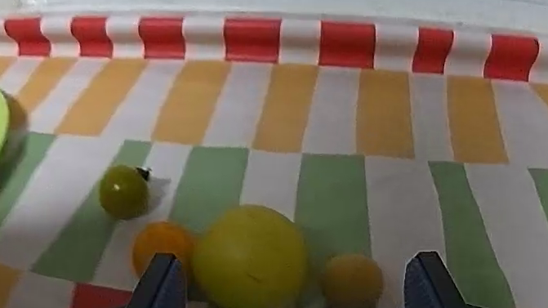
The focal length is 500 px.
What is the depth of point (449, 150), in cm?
31.6
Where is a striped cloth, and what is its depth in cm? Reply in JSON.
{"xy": [371, 130], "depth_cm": 33.1}
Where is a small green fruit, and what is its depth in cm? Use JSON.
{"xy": [124, 189], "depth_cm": 25.6}
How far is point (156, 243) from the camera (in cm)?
21.8
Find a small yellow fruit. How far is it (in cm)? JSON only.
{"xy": [352, 281], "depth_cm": 21.1}
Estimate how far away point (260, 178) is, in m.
0.293
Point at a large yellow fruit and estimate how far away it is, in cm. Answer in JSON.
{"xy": [254, 259], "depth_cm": 19.7}
